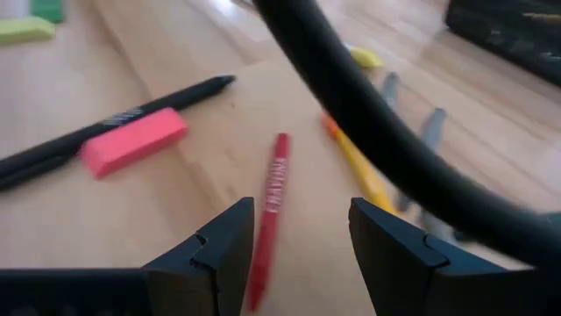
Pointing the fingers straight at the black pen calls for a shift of 10 cm left and 2 cm up.
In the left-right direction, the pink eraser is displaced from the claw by 8 cm left.
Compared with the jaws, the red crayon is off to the left.
